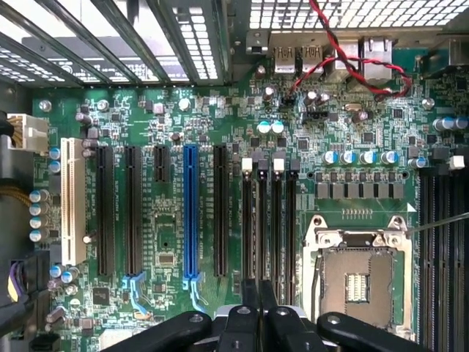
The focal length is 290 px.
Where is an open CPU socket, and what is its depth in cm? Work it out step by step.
Pixel: (359, 275)
Opposite edges: (302, 276), (411, 277)
Size in pixels = sqrt((411 - 302)**2 + (277 - 276)**2) = 109 px
True size ~ 7.8 cm
Distance from the camera = focal length * true size / size in pixels = 290 * 7.8 / 109 = 20.8 cm
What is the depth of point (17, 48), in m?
0.144
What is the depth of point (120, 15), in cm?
11.6
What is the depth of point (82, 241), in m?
0.200
